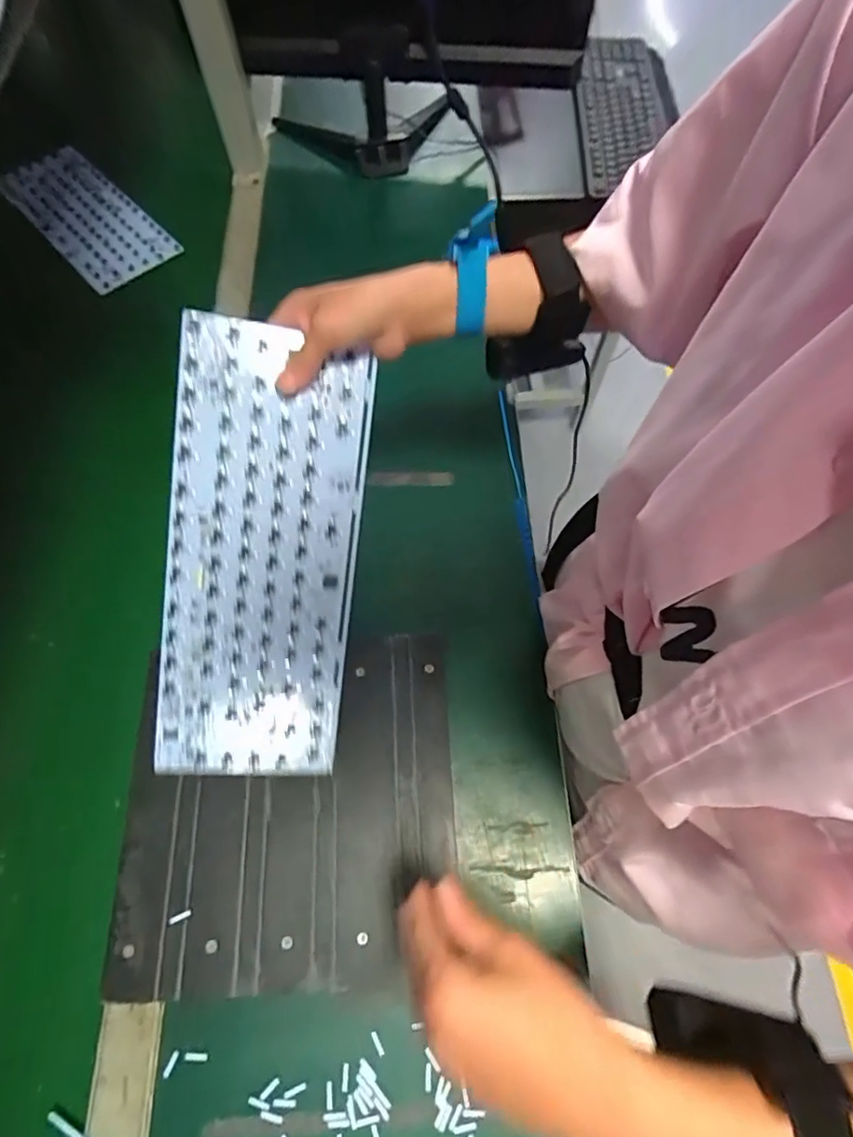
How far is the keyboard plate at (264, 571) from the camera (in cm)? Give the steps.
Opposite edges: (281, 328), (249, 777)
Real span ≈ 31.5 cm
Span in pixels = √((281 − 249)² + (777 − 328)²) = 450 px
Focal length ≈ 550 px
Distance = focal length × real span / span in pixels = 550 × 31.5 / 450 = 38.5 cm
